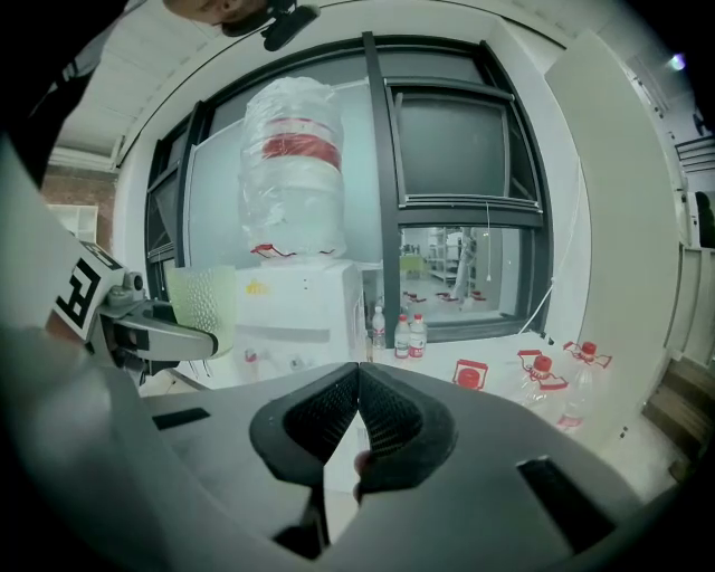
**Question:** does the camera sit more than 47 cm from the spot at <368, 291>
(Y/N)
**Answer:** Y

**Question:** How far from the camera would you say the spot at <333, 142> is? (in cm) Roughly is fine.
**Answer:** The camera is 33 cm from the spot at <333, 142>.

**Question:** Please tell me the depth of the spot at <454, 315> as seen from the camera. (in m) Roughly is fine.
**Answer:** Looks like 1.08 m.

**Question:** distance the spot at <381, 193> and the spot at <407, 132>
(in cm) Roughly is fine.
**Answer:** About 49 cm.

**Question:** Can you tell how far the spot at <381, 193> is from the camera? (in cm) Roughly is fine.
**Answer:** I'd estimate 75 cm.

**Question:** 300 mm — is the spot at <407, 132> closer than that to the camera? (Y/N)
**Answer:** N

